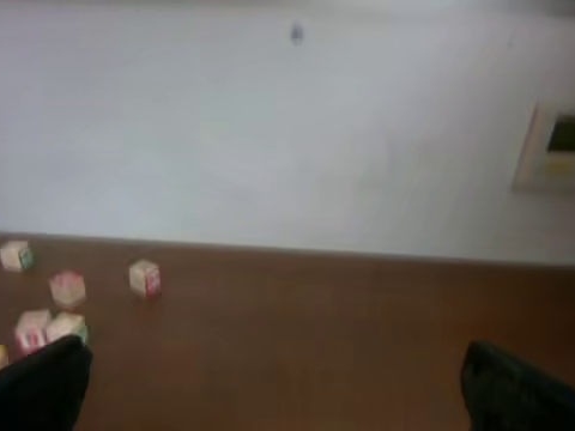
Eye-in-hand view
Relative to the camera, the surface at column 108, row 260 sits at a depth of 61.1 centimetres.
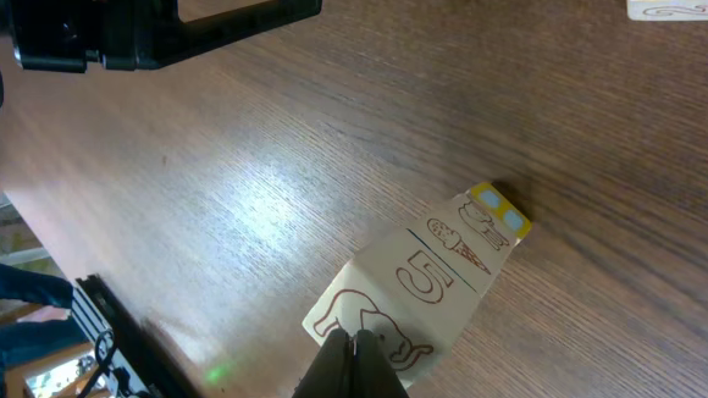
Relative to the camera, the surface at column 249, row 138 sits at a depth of 28.4 centimetres.
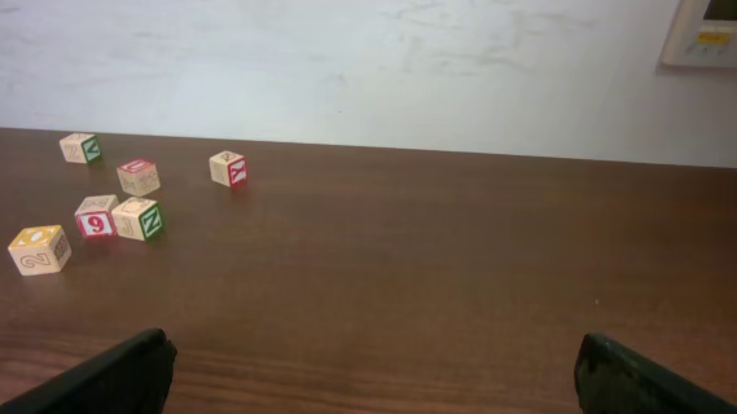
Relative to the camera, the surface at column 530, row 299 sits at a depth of 35.6 centimetres.
